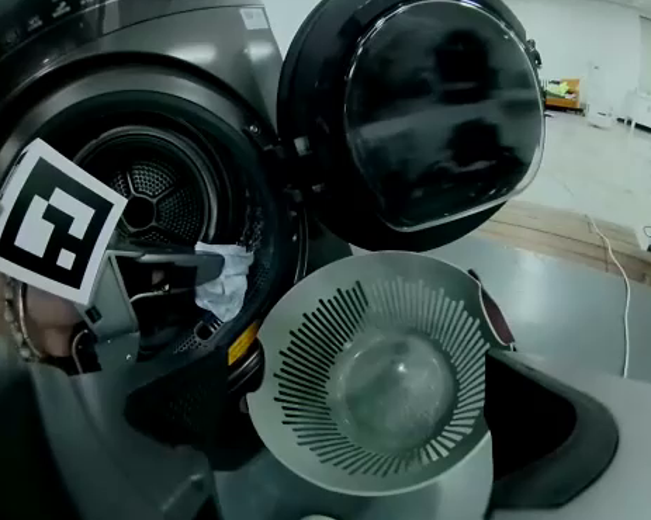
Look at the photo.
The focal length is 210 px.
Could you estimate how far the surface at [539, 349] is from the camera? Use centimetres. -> 32.8 cm
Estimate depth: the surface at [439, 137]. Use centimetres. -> 23.2 cm
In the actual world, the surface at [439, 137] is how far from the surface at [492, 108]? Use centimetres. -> 10.3 cm
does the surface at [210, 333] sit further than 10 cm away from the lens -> yep
